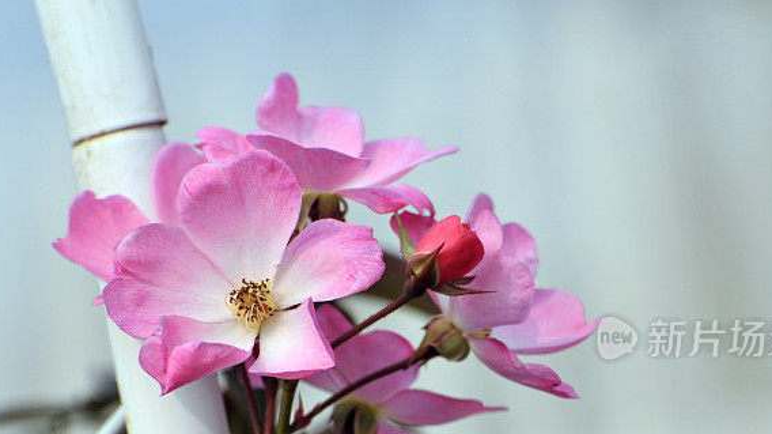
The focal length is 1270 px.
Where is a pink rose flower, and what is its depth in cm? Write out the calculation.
Location: (235, 275)
Edges: (113, 319), (369, 229)
Apparent size = √((369 - 113)² + (319 - 229)²) = 271 px
True size ≈ 6.2 cm
Depth = focal length × true size / apparent size = 1270 × 6.2 / 271 = 29.1 cm
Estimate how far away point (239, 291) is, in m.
0.30
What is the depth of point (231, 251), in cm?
29.7
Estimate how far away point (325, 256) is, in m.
0.29
